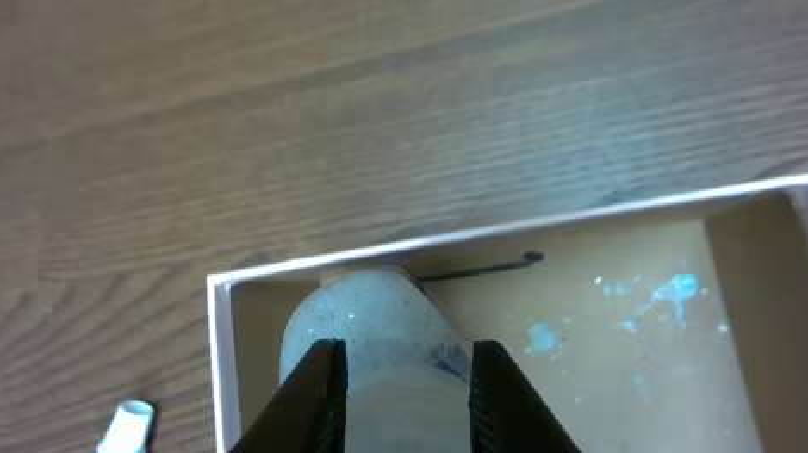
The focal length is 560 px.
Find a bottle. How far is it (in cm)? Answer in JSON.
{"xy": [121, 452], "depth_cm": 27.0}
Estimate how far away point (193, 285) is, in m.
0.295
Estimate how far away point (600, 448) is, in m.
0.239
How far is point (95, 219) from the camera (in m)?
0.315
